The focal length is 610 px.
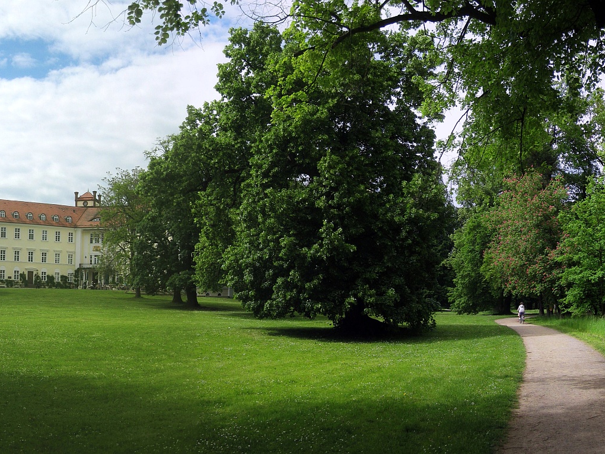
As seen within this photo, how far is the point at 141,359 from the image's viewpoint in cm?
1693

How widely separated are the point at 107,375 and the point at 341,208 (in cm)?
1097

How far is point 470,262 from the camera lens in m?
47.9

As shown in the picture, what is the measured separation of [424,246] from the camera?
23673mm

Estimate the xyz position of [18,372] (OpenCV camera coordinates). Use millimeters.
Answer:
(-6171, 3186, 14072)

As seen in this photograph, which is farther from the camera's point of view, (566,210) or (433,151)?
(566,210)

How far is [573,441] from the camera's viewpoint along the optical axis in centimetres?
725

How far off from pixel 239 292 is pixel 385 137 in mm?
8601

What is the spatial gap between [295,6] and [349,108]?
41.8 ft

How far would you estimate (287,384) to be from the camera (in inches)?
496

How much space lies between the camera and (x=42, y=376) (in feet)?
44.9

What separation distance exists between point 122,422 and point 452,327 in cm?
2399

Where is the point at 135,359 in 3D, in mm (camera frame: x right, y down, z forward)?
(-4459, 3569, 16995)

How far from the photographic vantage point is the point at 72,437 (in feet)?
29.4

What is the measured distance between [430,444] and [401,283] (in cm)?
1557

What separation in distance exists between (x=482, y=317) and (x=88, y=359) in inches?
1394

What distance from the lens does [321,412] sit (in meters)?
9.68

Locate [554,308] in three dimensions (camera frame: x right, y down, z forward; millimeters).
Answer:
(17071, 5554, 39782)

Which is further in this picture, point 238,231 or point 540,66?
point 238,231

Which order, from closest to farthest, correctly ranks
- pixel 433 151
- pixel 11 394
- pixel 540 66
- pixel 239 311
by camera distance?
pixel 540 66 < pixel 11 394 < pixel 433 151 < pixel 239 311

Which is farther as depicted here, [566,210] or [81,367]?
[566,210]

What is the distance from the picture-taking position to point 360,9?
11166mm

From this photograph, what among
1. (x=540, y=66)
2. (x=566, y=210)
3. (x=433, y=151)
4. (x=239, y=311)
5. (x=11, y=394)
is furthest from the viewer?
(x=239, y=311)
